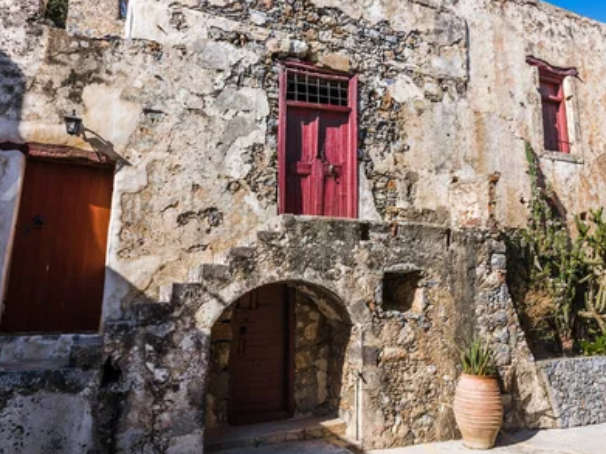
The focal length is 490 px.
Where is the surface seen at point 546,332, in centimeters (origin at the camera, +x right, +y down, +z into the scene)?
(398, 172, 767)

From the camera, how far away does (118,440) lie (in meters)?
4.68

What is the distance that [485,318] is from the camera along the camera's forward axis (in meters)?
6.01

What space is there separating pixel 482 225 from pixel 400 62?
3022 mm

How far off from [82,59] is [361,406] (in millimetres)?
5397

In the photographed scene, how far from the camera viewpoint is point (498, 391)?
545cm

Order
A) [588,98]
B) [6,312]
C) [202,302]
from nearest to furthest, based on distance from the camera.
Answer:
[202,302] → [6,312] → [588,98]

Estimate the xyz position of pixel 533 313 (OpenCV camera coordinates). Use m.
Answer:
(3.53, 1.32, 7.17)

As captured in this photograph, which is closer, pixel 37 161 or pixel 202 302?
pixel 202 302

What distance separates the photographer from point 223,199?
6.60m

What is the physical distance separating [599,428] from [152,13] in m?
8.05

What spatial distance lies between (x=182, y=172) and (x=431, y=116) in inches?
164

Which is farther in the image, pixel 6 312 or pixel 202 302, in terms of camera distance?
pixel 6 312

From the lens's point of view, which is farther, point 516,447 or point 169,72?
point 169,72

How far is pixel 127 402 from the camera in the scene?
4.73 m

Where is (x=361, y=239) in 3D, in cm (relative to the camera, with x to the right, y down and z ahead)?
(70, 14, 568)

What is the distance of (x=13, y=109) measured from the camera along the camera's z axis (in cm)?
615

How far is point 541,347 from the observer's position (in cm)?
778

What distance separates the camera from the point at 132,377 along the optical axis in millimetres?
4773

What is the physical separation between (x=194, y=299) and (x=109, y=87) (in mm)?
3157

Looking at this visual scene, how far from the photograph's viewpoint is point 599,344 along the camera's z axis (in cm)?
685

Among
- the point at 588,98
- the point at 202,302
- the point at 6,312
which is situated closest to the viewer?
the point at 202,302

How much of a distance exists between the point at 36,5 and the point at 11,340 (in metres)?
4.06
